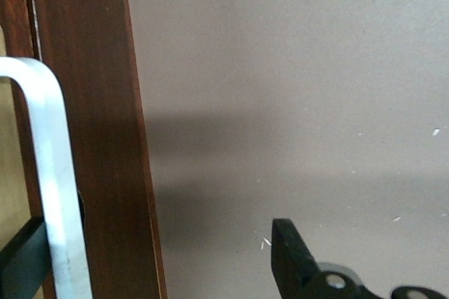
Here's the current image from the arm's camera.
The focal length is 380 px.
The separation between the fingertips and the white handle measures 87 millimeters.
